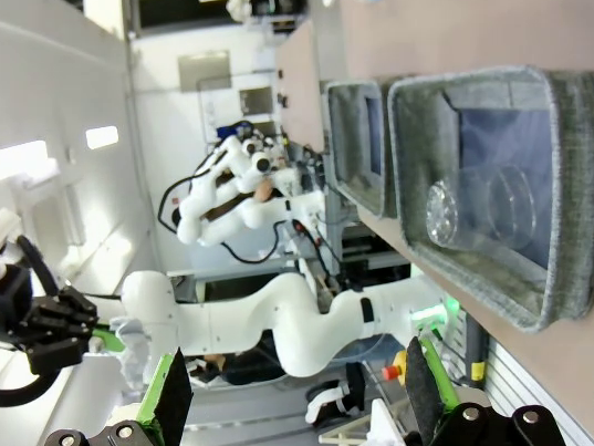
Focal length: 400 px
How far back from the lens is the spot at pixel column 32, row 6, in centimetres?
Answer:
Roughly 241.4 cm from the viewpoint.
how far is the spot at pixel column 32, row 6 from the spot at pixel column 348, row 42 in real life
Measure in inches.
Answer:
About 118.2 in apart.
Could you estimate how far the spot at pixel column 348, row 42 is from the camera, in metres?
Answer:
Estimated at 0.865 m.
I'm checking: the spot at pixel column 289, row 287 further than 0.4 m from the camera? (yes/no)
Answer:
Yes.
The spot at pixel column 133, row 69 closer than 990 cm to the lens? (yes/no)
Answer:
Yes.
